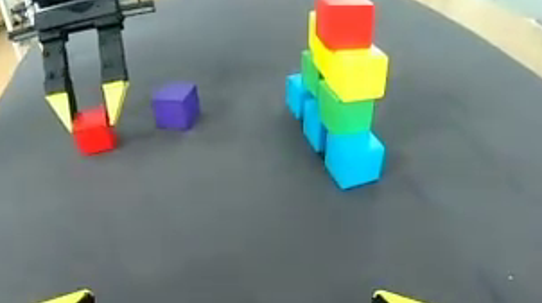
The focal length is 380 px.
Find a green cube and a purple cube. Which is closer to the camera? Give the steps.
Green cube: pixel (340, 115), depth: about 24.1 cm
Purple cube: pixel (176, 101), depth: about 30.8 cm
Depths: 24.1 < 30.8
Answer: green cube
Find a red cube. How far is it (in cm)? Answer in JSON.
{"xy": [345, 15], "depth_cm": 21.0}
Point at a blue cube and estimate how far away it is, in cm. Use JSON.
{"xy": [356, 155], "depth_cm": 24.3}
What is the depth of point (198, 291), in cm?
20.4
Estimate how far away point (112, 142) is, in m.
0.306
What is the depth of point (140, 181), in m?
0.278
